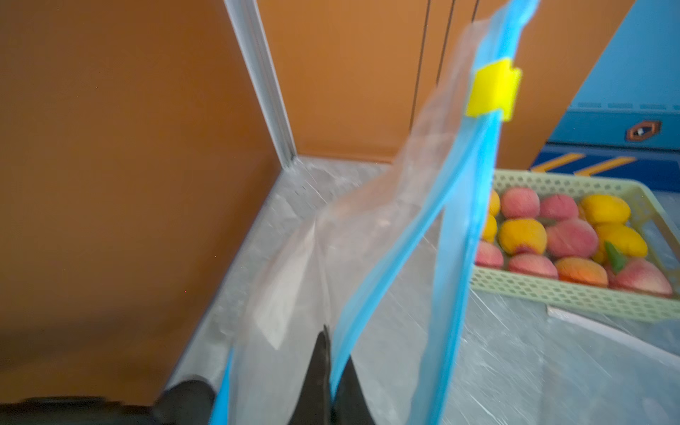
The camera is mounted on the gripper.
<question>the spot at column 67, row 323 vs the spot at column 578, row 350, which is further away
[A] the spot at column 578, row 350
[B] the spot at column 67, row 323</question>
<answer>A</answer>
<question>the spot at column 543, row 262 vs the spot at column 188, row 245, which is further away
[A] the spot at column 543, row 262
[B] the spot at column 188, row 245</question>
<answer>B</answer>
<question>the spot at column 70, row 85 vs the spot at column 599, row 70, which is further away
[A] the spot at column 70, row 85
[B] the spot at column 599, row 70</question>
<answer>B</answer>
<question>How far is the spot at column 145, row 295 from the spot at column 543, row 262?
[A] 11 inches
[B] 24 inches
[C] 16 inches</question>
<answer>B</answer>
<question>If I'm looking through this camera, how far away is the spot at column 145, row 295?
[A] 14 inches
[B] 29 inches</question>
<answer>A</answer>
